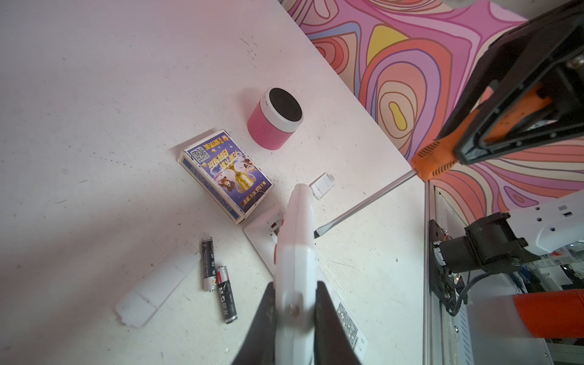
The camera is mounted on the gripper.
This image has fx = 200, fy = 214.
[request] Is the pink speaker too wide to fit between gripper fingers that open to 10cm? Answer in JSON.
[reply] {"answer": false}
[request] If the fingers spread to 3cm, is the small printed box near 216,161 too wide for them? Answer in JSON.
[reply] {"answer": true}
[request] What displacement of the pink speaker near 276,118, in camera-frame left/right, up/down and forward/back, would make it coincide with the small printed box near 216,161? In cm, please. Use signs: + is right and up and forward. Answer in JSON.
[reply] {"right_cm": -6.1, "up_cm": -5.4, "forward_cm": -4.0}
